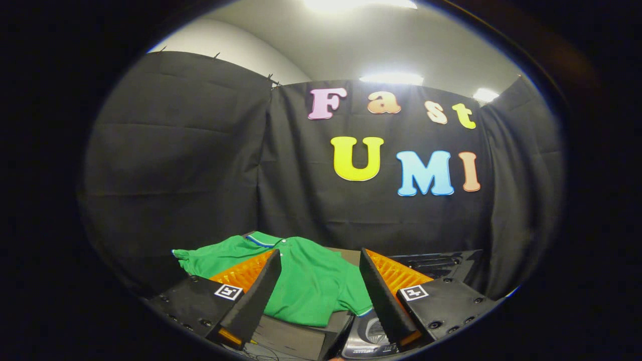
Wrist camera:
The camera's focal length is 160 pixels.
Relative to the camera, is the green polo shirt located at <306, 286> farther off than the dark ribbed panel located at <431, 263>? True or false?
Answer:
false
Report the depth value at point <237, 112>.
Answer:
32.3 in
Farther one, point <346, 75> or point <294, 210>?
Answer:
point <346, 75>
